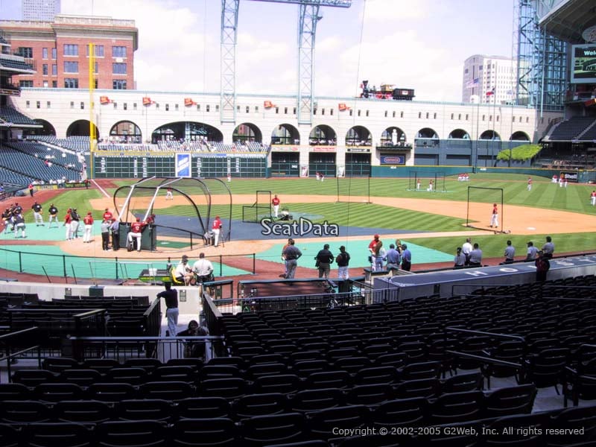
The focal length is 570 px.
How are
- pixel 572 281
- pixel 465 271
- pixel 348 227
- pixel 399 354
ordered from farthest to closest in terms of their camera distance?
pixel 348 227, pixel 465 271, pixel 572 281, pixel 399 354

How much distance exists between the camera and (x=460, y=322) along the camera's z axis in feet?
36.6

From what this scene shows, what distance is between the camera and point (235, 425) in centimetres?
546

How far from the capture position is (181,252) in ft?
98.1

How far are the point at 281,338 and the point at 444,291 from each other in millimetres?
9856

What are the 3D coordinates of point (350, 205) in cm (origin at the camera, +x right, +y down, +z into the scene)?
(476, -165, 5178)

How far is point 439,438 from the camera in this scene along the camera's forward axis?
16.3 ft

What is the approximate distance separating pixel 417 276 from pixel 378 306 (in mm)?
6010

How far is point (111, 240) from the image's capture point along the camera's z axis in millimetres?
31094

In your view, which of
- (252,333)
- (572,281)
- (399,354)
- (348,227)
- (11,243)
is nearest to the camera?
(399,354)

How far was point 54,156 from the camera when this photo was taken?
75.8 meters

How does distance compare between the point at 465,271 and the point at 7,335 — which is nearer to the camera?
the point at 7,335

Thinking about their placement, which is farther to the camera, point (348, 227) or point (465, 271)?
point (348, 227)

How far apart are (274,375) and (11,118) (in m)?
81.4

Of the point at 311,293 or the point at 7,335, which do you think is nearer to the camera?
the point at 7,335

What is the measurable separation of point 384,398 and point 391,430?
4.62ft

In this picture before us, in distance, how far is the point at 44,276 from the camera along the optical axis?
951 inches

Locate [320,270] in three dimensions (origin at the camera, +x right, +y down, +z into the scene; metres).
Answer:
(0.95, 1.97, 23.81)

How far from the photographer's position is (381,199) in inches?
2285

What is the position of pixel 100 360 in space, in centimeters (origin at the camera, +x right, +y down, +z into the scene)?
(-294, 204, 855)

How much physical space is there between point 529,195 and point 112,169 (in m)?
53.5

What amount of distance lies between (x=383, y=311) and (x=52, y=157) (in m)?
70.7

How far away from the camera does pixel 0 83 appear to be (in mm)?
78812
